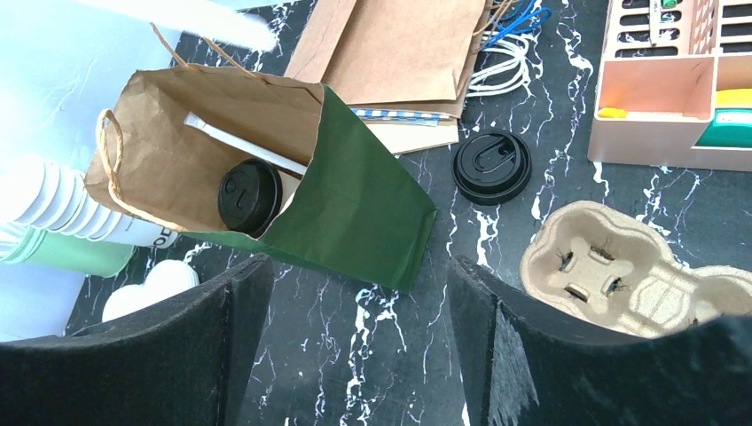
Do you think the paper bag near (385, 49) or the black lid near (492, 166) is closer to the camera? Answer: black lid
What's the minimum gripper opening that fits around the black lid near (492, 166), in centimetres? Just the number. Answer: 8.6
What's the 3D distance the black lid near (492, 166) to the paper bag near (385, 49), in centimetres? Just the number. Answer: 23.6
